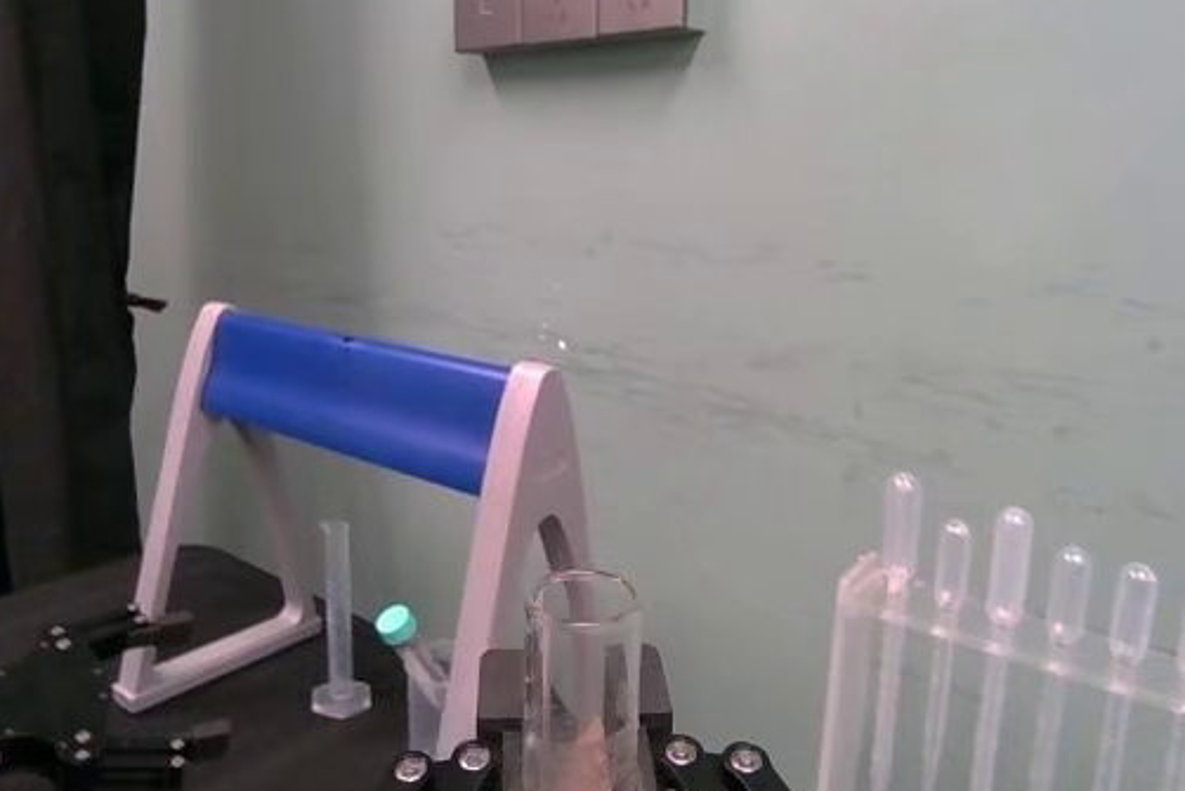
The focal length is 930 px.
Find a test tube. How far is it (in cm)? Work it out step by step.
Location: (341, 700)
Edge pixels: (341, 523), (341, 718)
Size in the image = 718 - 523 = 195 px
Real size: about 13.8 cm
Distance from the camera = focal length * real size / size in the image = 930 * 13.8 / 195 = 65.8 cm
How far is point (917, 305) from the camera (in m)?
0.71
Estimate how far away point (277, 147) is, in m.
1.18
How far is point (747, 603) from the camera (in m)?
0.83
